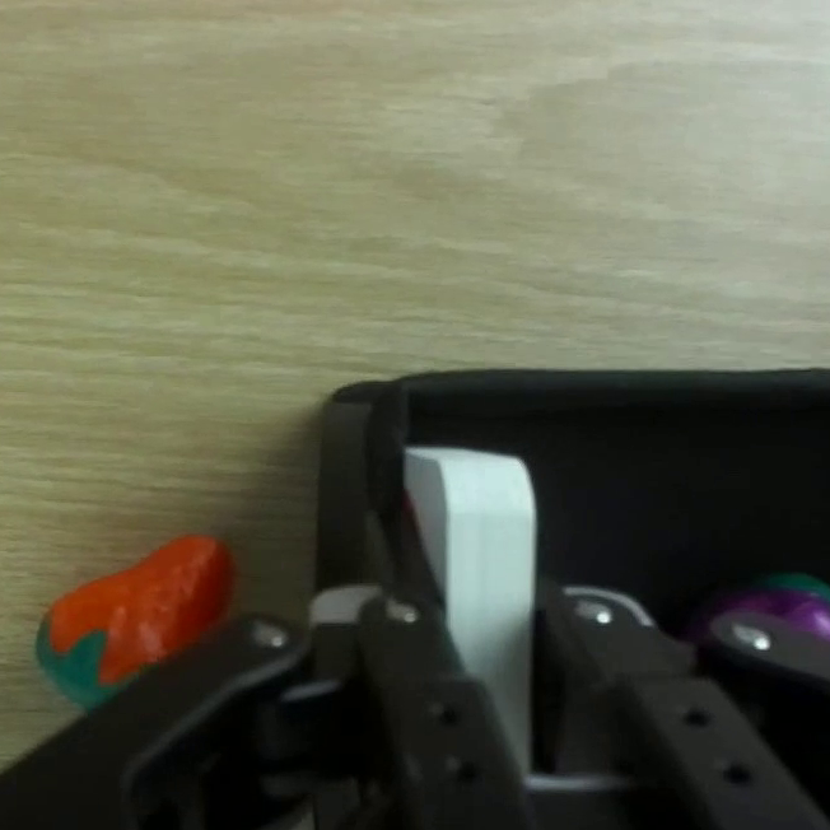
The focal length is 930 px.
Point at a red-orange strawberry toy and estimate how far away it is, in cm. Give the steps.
Location: (154, 604)
Endpoints: (47, 671), (228, 553)
Size in the image = sqrt((228 - 47)^2 + (671 - 553)^2) = 216 px
True size ≈ 5.0 cm
Distance = focal length * true size / size in the image = 930 * 5.0 / 216 = 21.5 cm
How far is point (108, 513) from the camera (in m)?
0.23
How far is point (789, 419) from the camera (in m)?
0.24
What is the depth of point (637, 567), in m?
0.25
